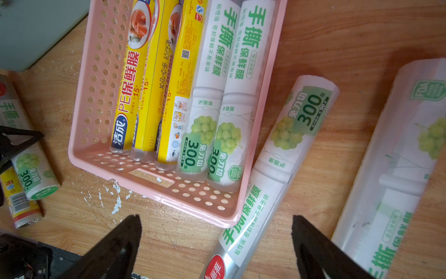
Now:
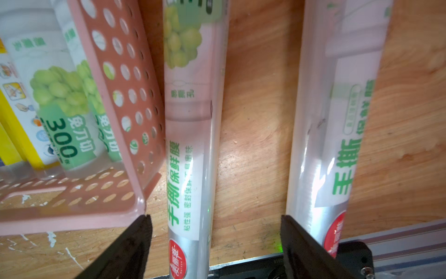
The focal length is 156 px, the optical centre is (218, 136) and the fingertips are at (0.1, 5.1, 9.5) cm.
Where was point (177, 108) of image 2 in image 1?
[269, 169]
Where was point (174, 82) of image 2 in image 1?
[274, 154]
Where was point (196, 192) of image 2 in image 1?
[257, 228]
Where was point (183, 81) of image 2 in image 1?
[280, 156]
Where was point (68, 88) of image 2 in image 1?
[209, 128]
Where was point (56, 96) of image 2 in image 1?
[202, 130]
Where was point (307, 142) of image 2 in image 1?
[351, 233]
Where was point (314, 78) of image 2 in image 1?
[366, 191]
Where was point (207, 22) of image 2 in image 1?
[308, 133]
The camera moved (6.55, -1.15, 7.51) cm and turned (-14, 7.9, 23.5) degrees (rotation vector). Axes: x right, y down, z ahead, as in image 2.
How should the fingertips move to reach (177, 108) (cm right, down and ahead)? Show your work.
In image 1: (269, 169)
Lens distortion: small
Without the rotation = (269, 169) rotated by (14, -7.9, -23.5) degrees = (247, 113)
Shift in x = 247 - 177 = 70 px
Pixels from centre = 247 - 218 = 29 px
Depth = (focal length · move right - pixels from centre · move ahead) / shift = (156 · 6.55 - 29 · 7.51) / 70 = (1021.8 - 217.79) / 70 = 804.01 / 70 = 11.5 cm
Right of the camera ≈ -3.1 cm
Down from the camera ≈ -1.9 cm
Offset = (right, down, depth) - fingertips = (-3.1, -1.9, 11.5) - (0.1, 5.1, 9.5) = (-3.2, -7.0, 2.0) cm
Is that point where the fingertips would close? no
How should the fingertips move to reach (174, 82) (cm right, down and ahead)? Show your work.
In image 1: (274, 154)
Lens distortion: small
Without the rotation = (274, 154) rotated by (14, -7.9, -23.5) degrees = (247, 98)
Shift in x = 247 - 174 = 73 px
Pixels from centre = 247 - 218 = 29 px
Depth = (focal length · move right - pixels from centre · move ahead) / shift = (156 · 6.55 - 29 · 7.51) / 73 = (1021.8 - 217.79) / 73 = 804.01 / 73 = 11.0 cm
Right of the camera ≈ -3.1 cm
Down from the camera ≈ -3.5 cm
Offset = (right, down, depth) - fingertips = (-3.1, -3.5, 11.0) - (0.1, 5.1, 9.5) = (-3.2, -8.6, 1.5) cm
Is that point where the fingertips would close? no
